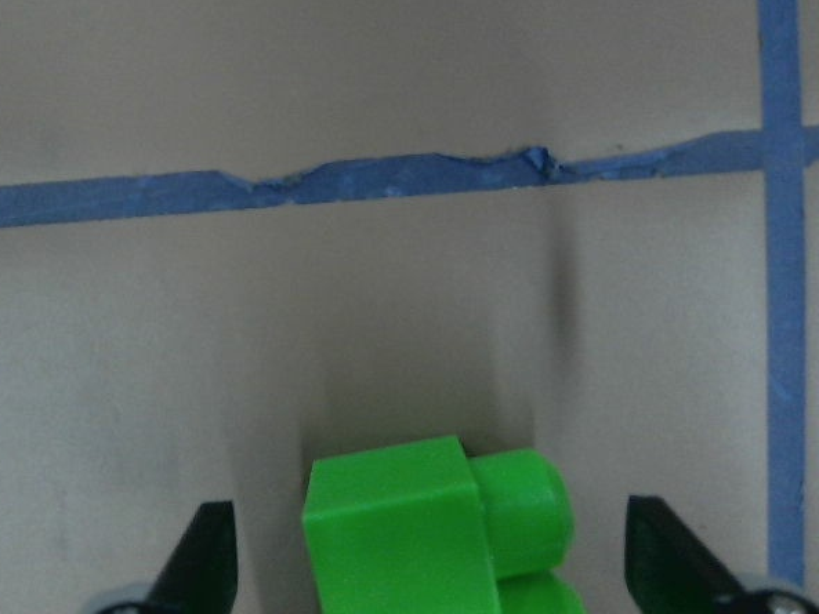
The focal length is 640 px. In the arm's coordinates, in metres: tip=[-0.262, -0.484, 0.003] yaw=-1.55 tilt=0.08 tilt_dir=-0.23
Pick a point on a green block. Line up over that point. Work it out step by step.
Green block: at (391, 531)
Going straight down, the gripper lands at: (427, 513)
Gap right in the image ≈ -0.010 m
Gap up in the image ≈ 0.007 m (measured parallel to the ground, though from here the point appears below the landing spot)
Image right, in the arm's axes = (cos(yaw), sin(yaw)) = (cos(-1.55), sin(-1.55)) = (0.021, -1.000)
Image up, in the arm's axes = (-sin(yaw), cos(yaw)) = (1.000, 0.021)
Move = gap right × image right + gap up × image up = -0.010 × (0.021, -1.000) + 0.007 × (1.000, 0.021) = (0.007, 0.010) m
Target = tip + move = (-0.262, -0.484) + (0.007, 0.010) = (-0.255, -0.474) m
Distance to move = √(0.007² + 0.010²) = 0.012 m
Lined up to begin with (within 0.02 m)? 0.012 < 0.02, so yes
